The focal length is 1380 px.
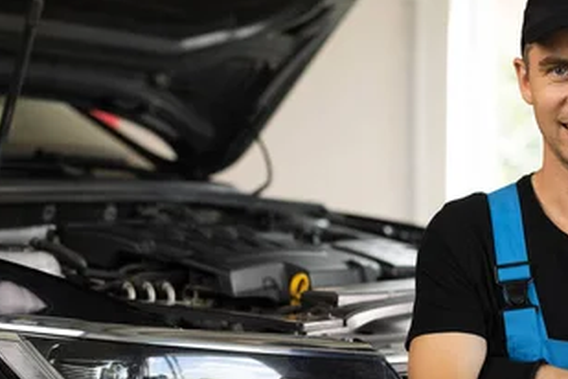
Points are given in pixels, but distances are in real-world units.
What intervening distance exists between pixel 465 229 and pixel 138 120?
1.97 meters

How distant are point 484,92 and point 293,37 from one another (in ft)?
7.55

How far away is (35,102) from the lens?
10.9 feet

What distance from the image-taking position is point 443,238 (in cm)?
171

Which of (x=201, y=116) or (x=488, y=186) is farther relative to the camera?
(x=488, y=186)

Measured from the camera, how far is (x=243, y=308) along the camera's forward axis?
2474 mm

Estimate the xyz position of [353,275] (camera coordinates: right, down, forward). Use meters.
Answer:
(0.14, 0.17, 2.70)

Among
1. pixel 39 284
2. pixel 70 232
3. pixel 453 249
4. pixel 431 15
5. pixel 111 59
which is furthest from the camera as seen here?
pixel 431 15

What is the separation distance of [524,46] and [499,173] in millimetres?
3956

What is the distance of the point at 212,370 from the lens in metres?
1.92

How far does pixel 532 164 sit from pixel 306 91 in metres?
0.98

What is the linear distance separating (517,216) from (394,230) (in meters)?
1.66

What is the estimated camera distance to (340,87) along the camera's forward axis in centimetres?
550

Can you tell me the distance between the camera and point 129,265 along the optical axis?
2.58 m

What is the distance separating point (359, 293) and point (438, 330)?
76 centimetres

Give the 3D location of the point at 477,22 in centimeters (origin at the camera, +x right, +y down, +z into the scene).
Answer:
(79, -68, 562)

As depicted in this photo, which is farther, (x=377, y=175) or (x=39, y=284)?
(x=377, y=175)

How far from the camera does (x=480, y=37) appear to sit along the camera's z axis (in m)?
5.61

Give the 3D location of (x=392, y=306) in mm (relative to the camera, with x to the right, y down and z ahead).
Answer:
(186, 201, 2365)

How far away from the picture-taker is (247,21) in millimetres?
3367

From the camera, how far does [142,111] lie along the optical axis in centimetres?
354

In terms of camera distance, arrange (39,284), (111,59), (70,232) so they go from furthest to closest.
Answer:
(111,59), (70,232), (39,284)

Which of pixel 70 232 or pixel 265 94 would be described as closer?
pixel 70 232
